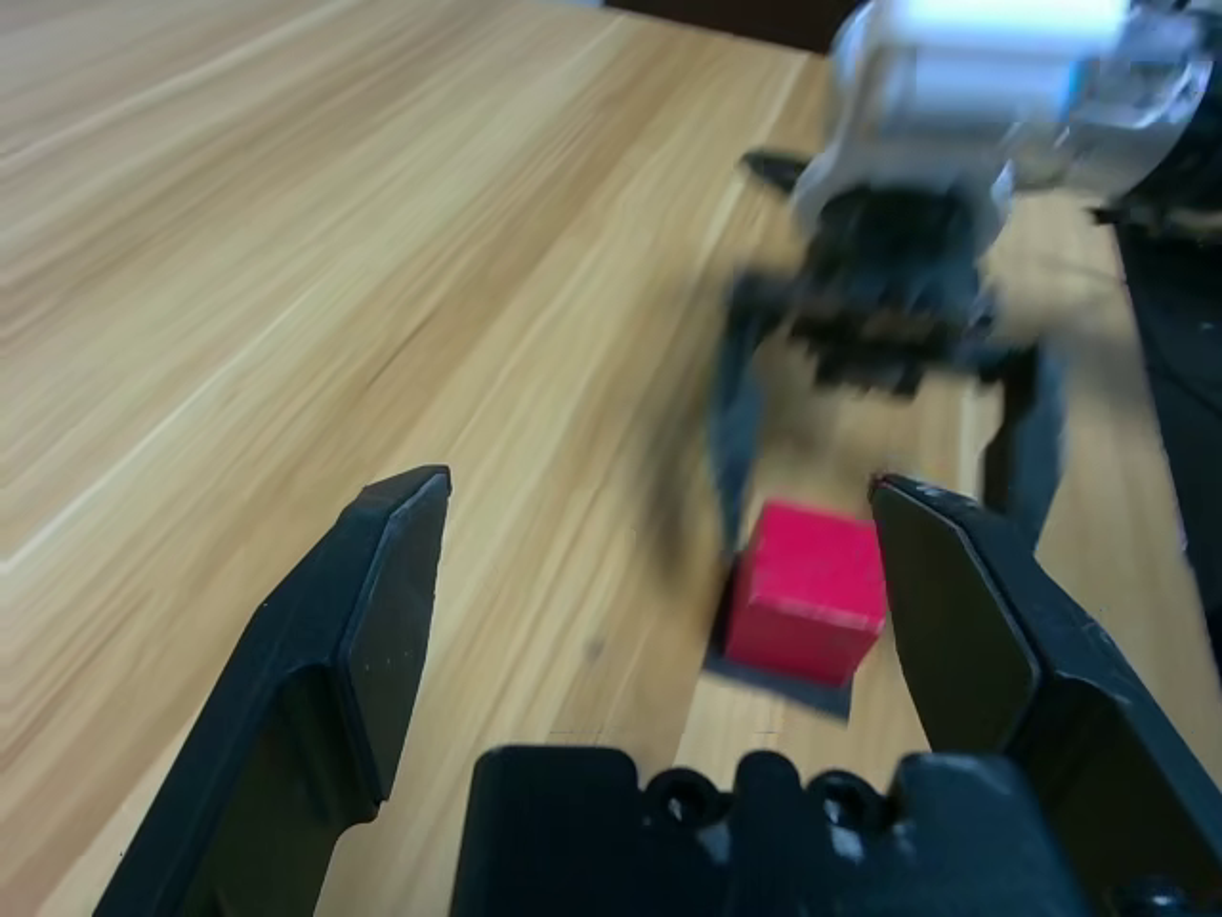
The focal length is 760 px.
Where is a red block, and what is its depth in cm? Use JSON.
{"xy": [810, 589], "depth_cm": 22.7}
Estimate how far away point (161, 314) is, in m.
0.347
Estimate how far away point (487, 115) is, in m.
0.521
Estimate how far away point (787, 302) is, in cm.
26.3
